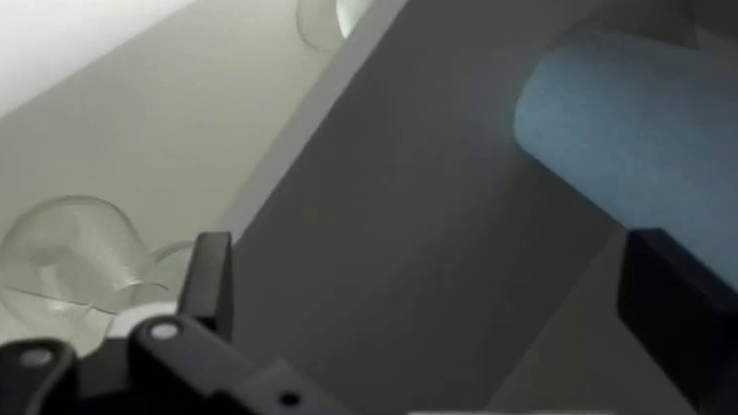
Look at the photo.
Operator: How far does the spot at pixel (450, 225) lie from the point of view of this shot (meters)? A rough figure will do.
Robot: 0.31 m
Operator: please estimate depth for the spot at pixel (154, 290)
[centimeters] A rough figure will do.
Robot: 45 cm
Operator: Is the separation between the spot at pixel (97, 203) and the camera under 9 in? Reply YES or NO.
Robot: NO
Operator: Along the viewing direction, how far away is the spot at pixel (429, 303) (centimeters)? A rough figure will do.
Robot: 33 cm
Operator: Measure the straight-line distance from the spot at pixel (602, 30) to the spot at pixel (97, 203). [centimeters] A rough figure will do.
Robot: 32 cm
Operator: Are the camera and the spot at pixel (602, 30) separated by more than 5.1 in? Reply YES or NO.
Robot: YES
